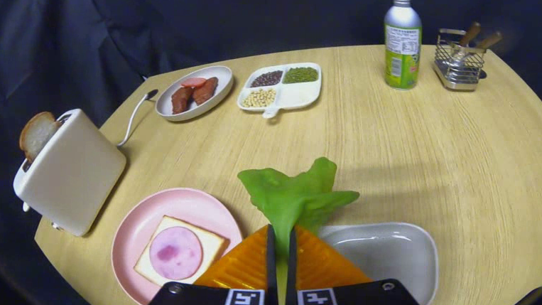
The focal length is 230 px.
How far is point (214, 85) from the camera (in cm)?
53.2
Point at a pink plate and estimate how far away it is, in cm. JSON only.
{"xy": [186, 204], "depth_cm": 27.9}
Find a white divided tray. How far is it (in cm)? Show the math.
Position in the image: (296, 94)
Edges: (236, 100), (322, 78)
Size in pixels = √((322 − 236)² + (100 − 78)²) = 89 px
Physical size ≈ 17.5 cm
Distance from the camera = focal length × physical size / size in pixels = 230 × 17.5 / 89 = 45.2 cm
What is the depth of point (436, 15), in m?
0.472
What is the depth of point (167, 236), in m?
0.228
